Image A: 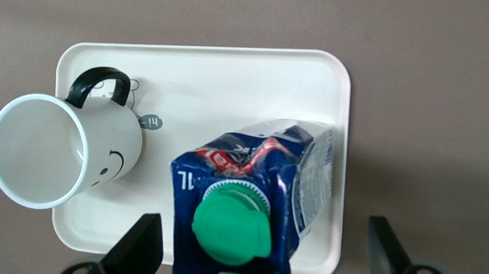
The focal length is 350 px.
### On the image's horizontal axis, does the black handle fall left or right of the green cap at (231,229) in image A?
left

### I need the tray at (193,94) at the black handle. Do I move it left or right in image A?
left

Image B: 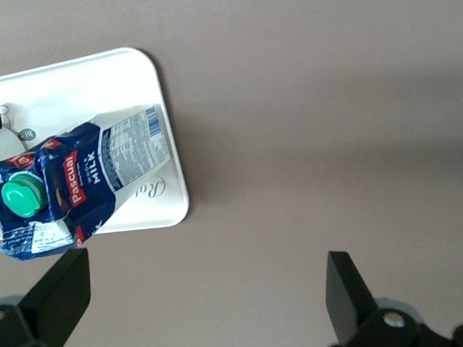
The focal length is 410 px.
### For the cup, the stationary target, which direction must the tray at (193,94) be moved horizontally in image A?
left

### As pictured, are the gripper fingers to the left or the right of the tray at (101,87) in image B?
right

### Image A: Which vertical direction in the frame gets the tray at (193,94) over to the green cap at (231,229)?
down

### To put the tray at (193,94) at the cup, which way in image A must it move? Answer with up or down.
down

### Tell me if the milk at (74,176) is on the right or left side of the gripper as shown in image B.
left

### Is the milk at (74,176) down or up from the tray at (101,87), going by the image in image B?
down

